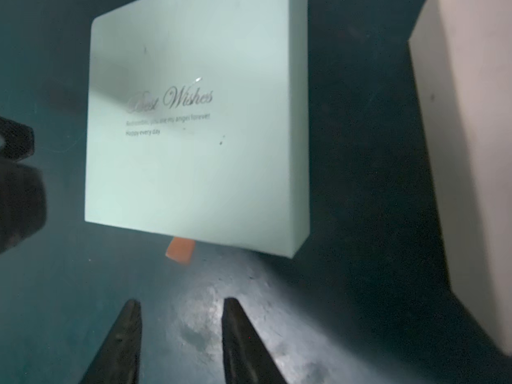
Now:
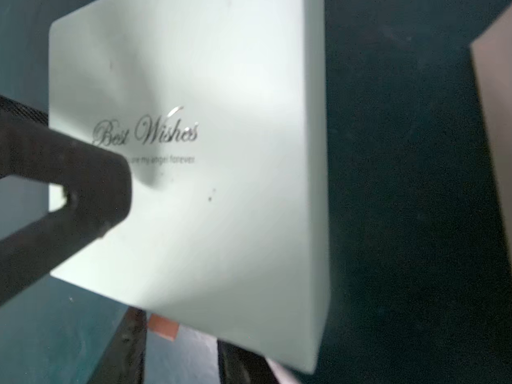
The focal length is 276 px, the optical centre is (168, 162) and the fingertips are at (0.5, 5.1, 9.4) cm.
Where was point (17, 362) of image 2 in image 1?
[34, 325]
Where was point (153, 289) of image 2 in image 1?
[176, 217]
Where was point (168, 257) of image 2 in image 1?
[187, 191]
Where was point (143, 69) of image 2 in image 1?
[170, 54]
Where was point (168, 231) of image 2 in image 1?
[188, 172]
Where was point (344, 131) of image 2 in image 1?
[321, 105]
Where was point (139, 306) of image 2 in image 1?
[164, 231]
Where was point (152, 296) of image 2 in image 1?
[175, 222]
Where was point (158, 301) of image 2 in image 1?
[179, 225]
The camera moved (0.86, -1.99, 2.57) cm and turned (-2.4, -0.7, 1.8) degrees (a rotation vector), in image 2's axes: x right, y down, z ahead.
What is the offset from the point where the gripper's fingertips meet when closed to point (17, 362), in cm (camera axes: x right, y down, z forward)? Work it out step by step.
Same point in image 1: (34, 325)
Lens distortion: small
Without the rotation = (34, 325) rotated by (2.4, 0.7, -1.8) degrees = (46, 313)
Parallax in y = 313 - 362 = -49 px
Pixels from centre = 313 - 162 = 151 px
Depth = (focal length × move down - pixels from centre × move ahead) / parallax = (276 × (-1.99) - 151 × 2.57) / (-49) = (-549.24 - 388.07) / (-49) = -937.31 / (-49) = 19.1 cm
Right of the camera ≈ -10.5 cm
Down from the camera ≈ 12.9 cm
From the fingertips = (right, down, depth) - fingertips = (-10.5, 12.9, 19.1) - (0.5, 5.1, 9.4) = (-11.0, 7.8, 9.7) cm
Between the fingers? no
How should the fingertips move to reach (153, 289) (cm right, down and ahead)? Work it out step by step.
Same point in image 1: (176, 217)
Lens distortion: small
Without the rotation = (176, 217) rotated by (2.4, 0.7, -1.8) degrees = (181, 205)
Parallax in y = 205 - 289 = -84 px
Pixels from centre = 205 - 162 = 43 px
Depth = (focal length × move down - pixels from centre × move ahead) / parallax = (276 × (-1.99) - 43 × 2.57) / (-84) = (-549.24 - 110.51) / (-84) = -659.75 / (-84) = 7.9 cm
Right of the camera ≈ -0.4 cm
Down from the camera ≈ 3.4 cm
From the fingertips = (right, down, depth) - fingertips = (-0.4, 3.4, 7.9) - (0.5, 5.1, 9.4) = (-0.9, -1.7, -1.5) cm
Between the fingers? no
